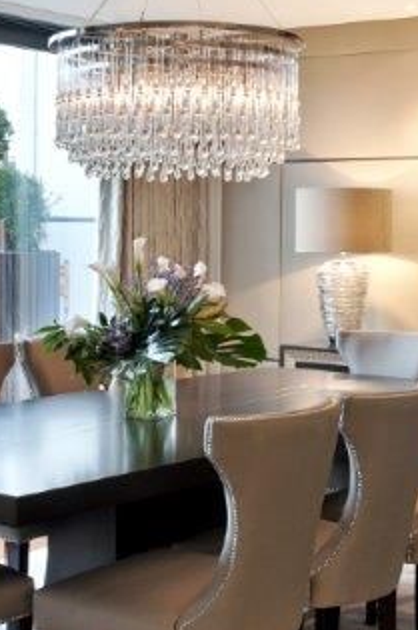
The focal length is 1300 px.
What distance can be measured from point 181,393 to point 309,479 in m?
1.72

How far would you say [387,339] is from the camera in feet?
18.7

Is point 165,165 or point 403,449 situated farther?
point 165,165

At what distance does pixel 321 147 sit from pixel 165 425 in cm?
339

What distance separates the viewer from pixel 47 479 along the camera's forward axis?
3.30 meters

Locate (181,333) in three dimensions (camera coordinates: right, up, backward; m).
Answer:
(-0.09, -0.06, -4.16)

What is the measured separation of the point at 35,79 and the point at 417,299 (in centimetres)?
236

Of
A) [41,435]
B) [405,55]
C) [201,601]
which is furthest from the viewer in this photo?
[405,55]

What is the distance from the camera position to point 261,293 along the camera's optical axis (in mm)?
7534

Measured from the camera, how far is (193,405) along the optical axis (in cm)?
461

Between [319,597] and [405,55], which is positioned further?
[405,55]

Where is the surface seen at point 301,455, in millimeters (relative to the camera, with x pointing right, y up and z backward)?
(225, -343, -3206)

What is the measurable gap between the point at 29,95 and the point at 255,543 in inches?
167

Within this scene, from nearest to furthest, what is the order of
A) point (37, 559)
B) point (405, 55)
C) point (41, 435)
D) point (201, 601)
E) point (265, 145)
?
1. point (201, 601)
2. point (41, 435)
3. point (265, 145)
4. point (37, 559)
5. point (405, 55)

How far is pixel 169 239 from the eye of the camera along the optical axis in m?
7.44

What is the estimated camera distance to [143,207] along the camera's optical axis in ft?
24.1

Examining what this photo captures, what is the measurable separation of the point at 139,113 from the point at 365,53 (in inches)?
110

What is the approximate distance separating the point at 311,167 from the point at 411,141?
25.8 inches

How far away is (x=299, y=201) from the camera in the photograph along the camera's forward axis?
6.78m

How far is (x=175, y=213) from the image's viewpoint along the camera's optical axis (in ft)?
24.5

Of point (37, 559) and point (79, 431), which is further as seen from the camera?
point (37, 559)

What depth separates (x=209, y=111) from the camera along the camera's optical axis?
14.8 feet

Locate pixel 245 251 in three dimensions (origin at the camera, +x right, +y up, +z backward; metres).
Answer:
(0.21, 0.38, -7.61)
